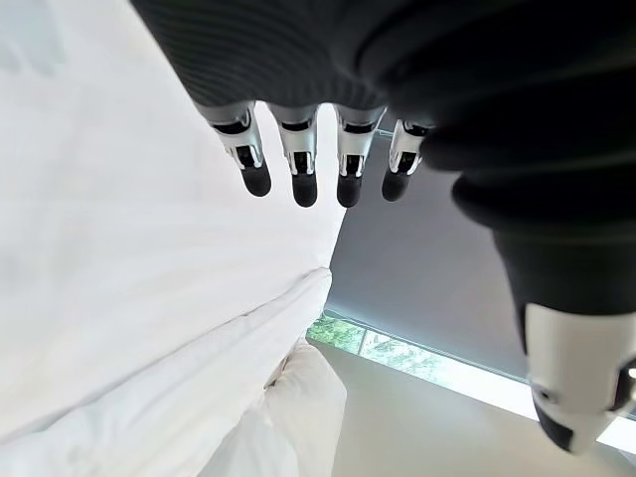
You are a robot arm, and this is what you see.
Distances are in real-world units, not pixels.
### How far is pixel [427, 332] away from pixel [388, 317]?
205 mm.

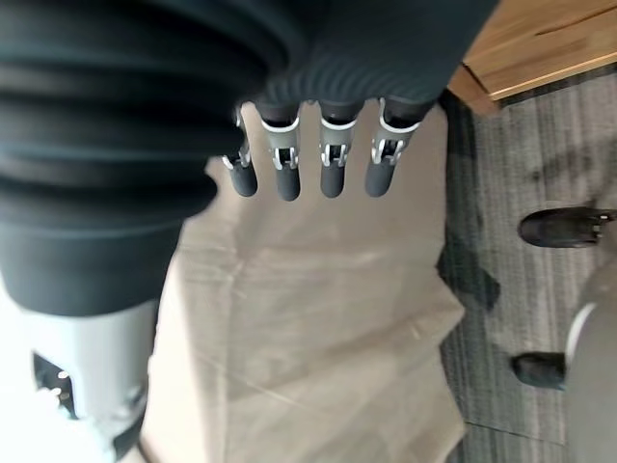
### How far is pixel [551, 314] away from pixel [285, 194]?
555 mm.

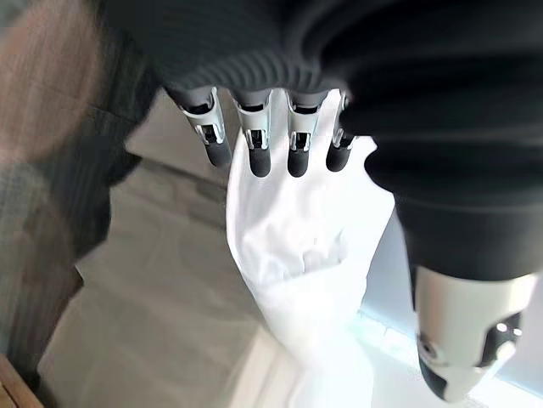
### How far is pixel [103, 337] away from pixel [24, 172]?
333 mm.

